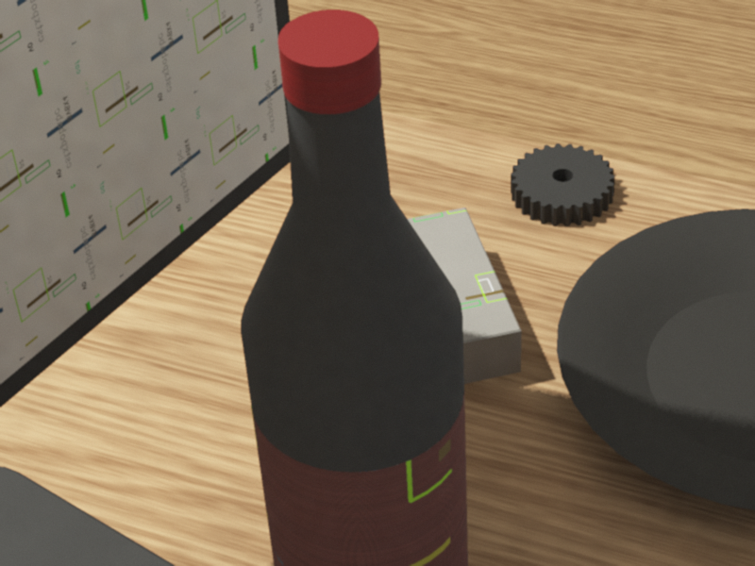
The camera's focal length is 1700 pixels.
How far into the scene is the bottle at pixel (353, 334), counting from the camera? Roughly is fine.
544 millimeters.
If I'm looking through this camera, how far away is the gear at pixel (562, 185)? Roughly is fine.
898 millimeters.
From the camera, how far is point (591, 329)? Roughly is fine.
812 millimeters.
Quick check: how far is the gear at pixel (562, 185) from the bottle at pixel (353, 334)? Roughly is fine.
375 millimeters.
